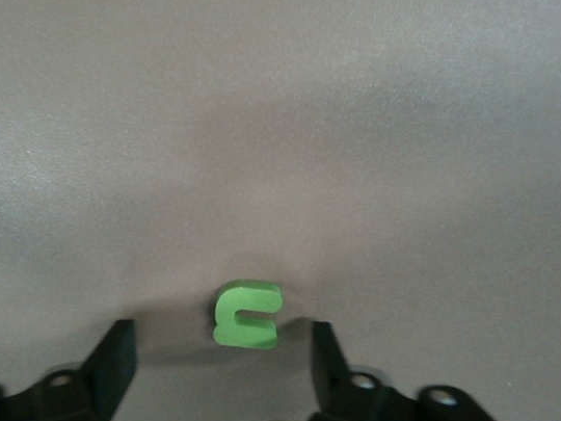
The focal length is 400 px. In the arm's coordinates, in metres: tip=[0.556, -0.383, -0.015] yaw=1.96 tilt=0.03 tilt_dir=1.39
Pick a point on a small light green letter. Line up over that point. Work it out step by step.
Small light green letter: at (240, 331)
Where the gripper would land: (222, 352)
Offset right in the picture ≈ 0.007 m
Offset up in the picture ≈ 0.015 m
Picture right, in the arm's axes = (cos(yaw), sin(yaw)) = (cos(1.96), sin(1.96)) = (-0.379, 0.925)
Picture up, in the arm's axes = (-sin(yaw), cos(yaw)) = (-0.925, -0.379)
Move = offset right × picture right + offset up × picture up = 0.007 × (-0.379, 0.925) + 0.015 × (-0.925, -0.379) = (-0.017, 0.001) m
New position = tip + move = (0.556, -0.383) + (-0.017, 0.001) = (0.539, -0.382) m
Length of the move = √((-0.017)² + 0.001²) = 0.017 m
Lined up to begin with (within 0.02 m)? 0.017 < 0.02, so yes
